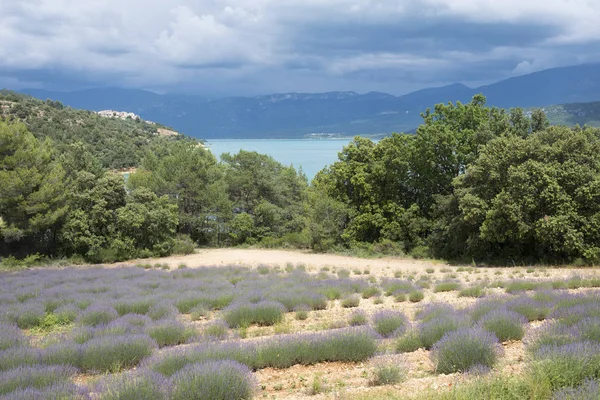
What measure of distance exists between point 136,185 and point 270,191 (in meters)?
15.4

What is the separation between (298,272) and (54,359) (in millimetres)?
15004

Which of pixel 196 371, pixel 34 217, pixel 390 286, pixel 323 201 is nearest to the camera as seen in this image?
pixel 196 371

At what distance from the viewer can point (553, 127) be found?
27.0 metres

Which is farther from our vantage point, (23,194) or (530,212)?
(23,194)

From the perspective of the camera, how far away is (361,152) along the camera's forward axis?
40.0 meters

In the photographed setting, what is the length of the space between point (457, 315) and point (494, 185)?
19.8m

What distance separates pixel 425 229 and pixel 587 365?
101 ft

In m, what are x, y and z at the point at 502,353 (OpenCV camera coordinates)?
(3.09, 2.34, 6.98)

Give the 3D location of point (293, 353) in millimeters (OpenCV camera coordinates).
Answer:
(-109, 2565, 7648)

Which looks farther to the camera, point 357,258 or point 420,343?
point 357,258

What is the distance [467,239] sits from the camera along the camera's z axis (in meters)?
28.2

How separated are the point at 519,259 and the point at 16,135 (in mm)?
32659

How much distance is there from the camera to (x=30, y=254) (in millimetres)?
31828

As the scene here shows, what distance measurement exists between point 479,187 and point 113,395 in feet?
85.6

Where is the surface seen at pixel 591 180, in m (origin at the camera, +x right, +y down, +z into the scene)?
(15.13, -1.01, 23.75)

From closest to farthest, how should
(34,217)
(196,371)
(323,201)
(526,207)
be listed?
(196,371) < (526,207) < (34,217) < (323,201)

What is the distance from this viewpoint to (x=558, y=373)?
204 inches

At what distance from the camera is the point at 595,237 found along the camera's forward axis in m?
23.1

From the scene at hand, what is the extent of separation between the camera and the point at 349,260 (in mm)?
29922

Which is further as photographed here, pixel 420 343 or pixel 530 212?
pixel 530 212

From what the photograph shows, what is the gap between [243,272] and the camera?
2244 cm

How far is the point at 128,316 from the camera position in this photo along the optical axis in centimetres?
1123
